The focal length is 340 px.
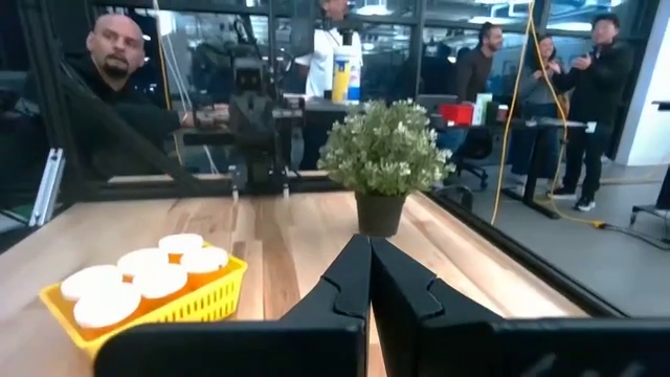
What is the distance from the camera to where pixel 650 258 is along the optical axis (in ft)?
7.223

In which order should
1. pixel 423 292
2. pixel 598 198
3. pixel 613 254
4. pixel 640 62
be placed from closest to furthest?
pixel 423 292, pixel 613 254, pixel 598 198, pixel 640 62

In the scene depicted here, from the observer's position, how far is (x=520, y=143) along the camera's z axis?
3.003 m

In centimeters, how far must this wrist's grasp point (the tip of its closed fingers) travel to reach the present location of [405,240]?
45.9

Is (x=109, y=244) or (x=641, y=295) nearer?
(x=109, y=244)

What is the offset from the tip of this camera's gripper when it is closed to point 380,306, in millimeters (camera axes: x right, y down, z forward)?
(-1, 11, -23)

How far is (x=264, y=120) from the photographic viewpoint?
1.808 ft

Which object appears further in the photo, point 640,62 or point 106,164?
point 640,62

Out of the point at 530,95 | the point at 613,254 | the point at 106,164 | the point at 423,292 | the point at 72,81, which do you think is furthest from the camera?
the point at 530,95

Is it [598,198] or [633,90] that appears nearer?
[598,198]

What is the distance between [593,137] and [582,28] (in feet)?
5.271

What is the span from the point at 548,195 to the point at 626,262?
106.3 centimetres

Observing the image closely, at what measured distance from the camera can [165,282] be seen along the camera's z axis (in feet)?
1.011

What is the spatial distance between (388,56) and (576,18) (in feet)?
6.692

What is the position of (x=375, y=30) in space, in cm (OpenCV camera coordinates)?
(32.3, -153.7, 329.4)

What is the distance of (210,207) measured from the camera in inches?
26.10

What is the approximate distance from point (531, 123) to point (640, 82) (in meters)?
2.179

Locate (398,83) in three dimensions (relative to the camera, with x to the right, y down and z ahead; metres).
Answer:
(0.570, -1.073, 3.443)

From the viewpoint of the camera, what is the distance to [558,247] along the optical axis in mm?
2306

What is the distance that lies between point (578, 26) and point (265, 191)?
420.6cm

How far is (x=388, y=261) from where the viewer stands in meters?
0.084

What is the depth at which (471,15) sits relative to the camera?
3.367m

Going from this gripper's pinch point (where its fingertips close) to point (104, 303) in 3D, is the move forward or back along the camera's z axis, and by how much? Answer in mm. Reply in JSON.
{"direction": "forward", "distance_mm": 167}

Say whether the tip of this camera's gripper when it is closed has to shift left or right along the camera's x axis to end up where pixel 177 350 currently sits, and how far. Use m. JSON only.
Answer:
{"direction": "left", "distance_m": 0.028}

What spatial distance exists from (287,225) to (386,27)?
321.5cm

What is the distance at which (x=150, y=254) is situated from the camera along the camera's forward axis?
350 mm

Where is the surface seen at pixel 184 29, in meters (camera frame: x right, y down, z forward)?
(-1.122, -1.139, 2.412)
